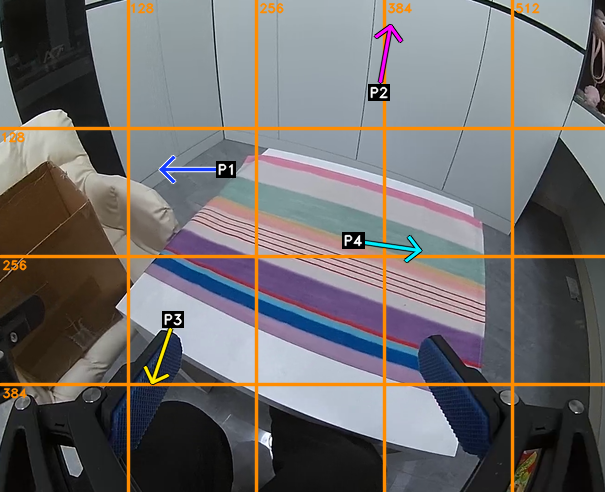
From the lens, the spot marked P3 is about eight centimetres away.
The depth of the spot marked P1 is one hundred thirty-seven centimetres.
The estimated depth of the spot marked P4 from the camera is forty-eight centimetres.
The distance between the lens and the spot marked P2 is eighty-seven centimetres.
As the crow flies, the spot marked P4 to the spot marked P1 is one hundred thirty-nine centimetres.
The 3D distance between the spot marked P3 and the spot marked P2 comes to one hundred thirty centimetres.
